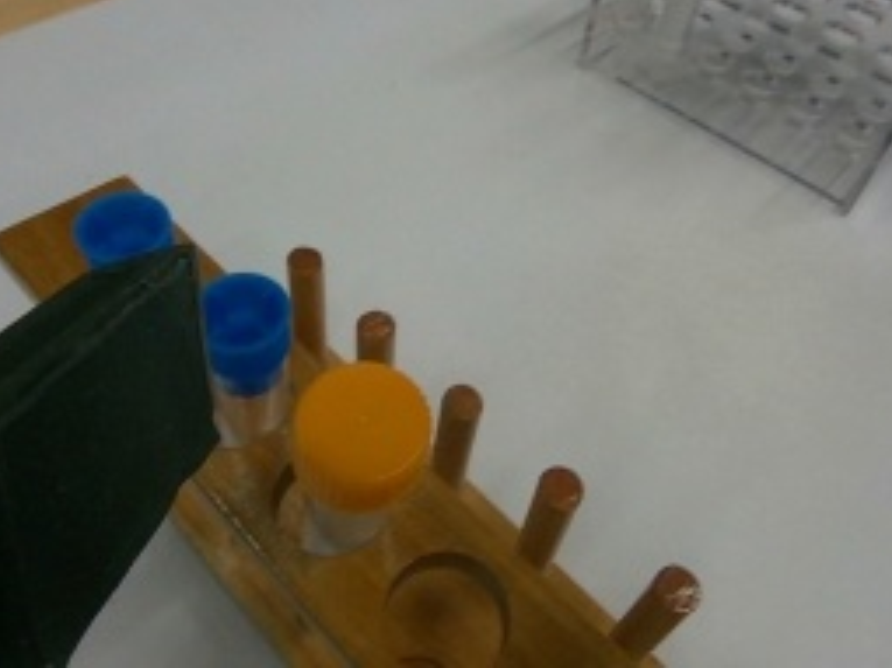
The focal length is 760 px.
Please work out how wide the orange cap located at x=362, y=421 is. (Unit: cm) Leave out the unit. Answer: 2.0
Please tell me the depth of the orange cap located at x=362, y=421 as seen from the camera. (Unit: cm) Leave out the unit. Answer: 11.4
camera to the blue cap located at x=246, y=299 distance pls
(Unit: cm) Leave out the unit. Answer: 13.1
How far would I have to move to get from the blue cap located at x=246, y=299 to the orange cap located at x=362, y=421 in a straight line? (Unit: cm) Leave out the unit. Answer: 3.3
